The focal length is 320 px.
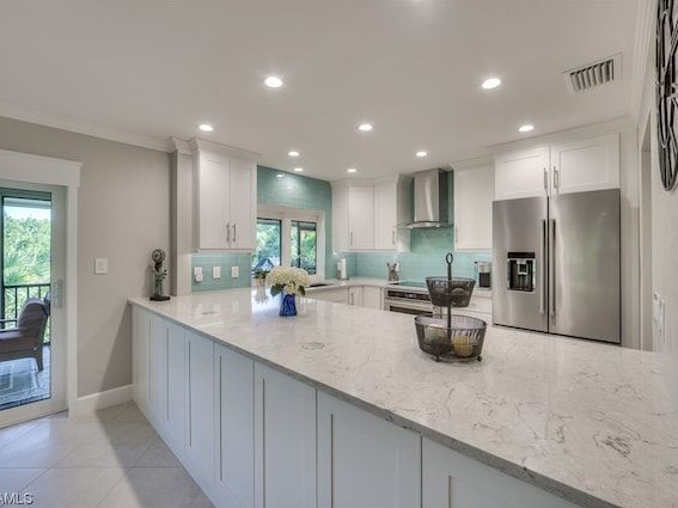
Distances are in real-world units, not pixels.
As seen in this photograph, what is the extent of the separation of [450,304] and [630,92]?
2.16 m

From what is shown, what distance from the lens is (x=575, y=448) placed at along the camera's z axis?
0.70 metres

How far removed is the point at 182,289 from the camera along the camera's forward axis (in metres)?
3.13

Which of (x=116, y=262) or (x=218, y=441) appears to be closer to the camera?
(x=218, y=441)

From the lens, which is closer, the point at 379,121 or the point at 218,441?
the point at 218,441

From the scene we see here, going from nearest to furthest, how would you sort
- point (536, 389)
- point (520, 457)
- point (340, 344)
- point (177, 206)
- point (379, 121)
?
point (520, 457), point (536, 389), point (340, 344), point (379, 121), point (177, 206)

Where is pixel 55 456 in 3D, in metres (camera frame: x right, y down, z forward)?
(-1.89, 1.35, 2.11)

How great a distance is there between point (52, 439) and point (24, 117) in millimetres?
2390

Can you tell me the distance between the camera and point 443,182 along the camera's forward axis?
4.21 m

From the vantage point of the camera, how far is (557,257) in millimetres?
2714

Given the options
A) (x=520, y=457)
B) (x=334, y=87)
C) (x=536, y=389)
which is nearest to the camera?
(x=520, y=457)

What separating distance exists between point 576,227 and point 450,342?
2.16m

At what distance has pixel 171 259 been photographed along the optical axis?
3.14m

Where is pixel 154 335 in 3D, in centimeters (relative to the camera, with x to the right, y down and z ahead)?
(-139, 61, 239)

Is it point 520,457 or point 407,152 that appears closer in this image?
point 520,457

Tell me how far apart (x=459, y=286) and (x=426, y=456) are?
0.64m

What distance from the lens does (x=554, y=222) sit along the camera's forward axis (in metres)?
2.76

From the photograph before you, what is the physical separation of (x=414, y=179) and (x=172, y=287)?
324cm

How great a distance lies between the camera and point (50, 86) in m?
2.03

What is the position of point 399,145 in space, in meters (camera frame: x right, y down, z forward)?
(0.61, -1.09, 3.22)

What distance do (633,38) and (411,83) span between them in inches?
43.0

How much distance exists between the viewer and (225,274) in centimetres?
361

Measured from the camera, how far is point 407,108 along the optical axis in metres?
2.36
